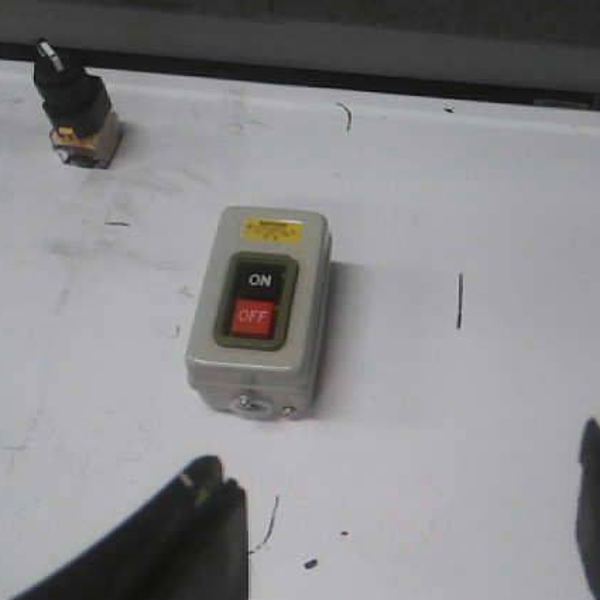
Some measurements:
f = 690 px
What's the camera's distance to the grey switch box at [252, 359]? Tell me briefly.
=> The grey switch box at [252, 359] has a depth from the camera of 313 mm.
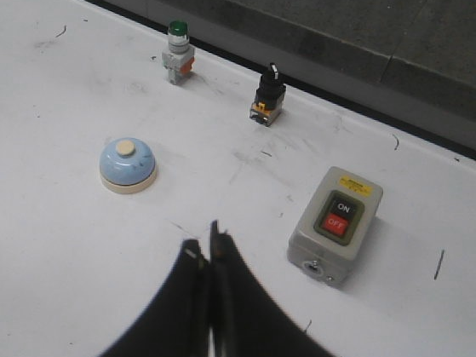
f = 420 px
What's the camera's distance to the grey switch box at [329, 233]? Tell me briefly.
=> The grey switch box at [329, 233] has a depth from the camera of 367 mm.
